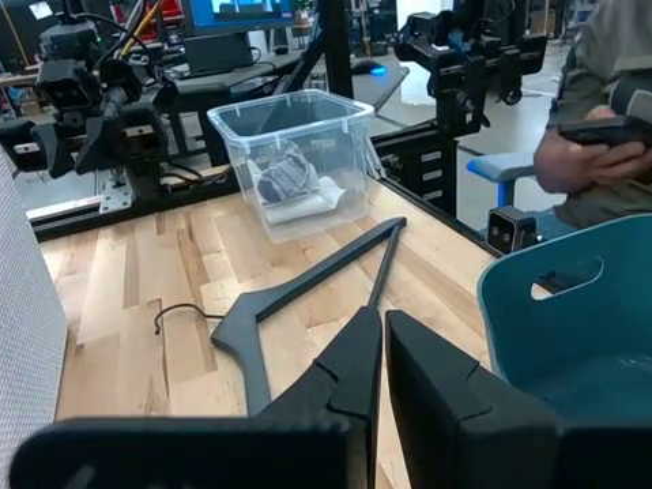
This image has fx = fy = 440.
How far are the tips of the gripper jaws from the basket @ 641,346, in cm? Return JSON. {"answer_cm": 34.1}
